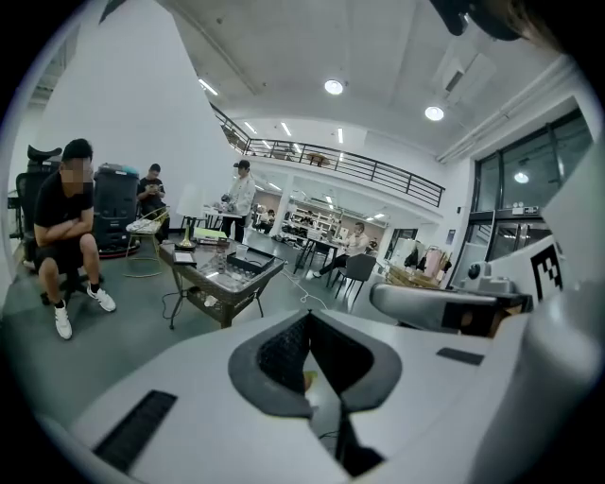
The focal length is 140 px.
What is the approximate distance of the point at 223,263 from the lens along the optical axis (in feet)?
2.46

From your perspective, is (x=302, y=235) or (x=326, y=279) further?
(x=302, y=235)

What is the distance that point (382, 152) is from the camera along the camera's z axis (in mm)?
4081

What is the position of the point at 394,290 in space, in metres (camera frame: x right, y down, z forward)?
(0.071, 0.039, 0.099)

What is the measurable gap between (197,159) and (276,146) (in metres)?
3.46

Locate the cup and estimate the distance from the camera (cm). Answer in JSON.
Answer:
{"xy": [242, 249], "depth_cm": 78.1}

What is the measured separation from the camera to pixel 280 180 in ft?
17.04

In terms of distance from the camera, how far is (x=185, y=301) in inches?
41.00

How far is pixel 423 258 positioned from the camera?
3.69m

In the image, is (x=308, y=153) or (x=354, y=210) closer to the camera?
(x=308, y=153)

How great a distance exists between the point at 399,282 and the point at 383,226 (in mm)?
2866

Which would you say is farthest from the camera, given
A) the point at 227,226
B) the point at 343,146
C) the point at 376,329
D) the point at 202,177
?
the point at 343,146

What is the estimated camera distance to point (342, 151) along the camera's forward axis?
4.27 m

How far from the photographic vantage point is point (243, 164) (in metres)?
2.08

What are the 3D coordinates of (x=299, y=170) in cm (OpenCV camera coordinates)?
(-17.8, -239.4, 451.4)

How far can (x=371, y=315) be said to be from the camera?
6.083 ft

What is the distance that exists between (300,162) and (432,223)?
5185 millimetres

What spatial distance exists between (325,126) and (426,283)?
594.0 centimetres
